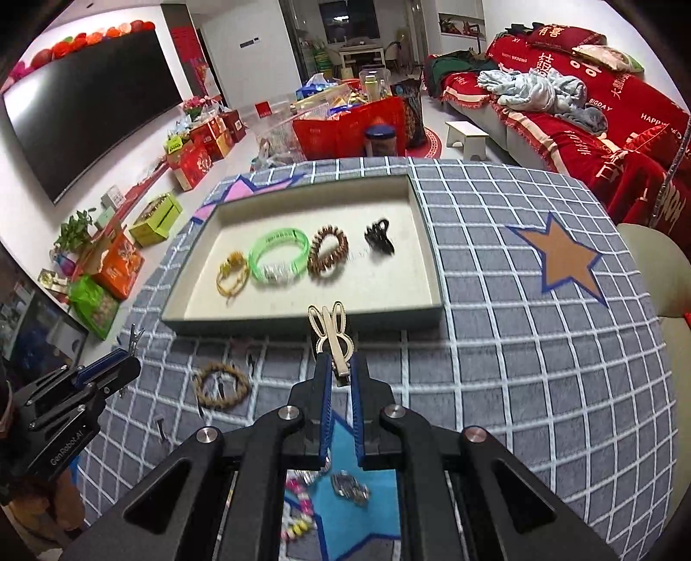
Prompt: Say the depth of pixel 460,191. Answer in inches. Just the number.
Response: 13

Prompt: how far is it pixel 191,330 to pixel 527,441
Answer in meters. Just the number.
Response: 0.34

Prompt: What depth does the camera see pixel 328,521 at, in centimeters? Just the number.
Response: 14

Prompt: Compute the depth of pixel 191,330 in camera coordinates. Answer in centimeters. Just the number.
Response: 25

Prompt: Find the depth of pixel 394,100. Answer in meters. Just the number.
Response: 0.62

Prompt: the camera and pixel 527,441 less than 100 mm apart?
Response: No

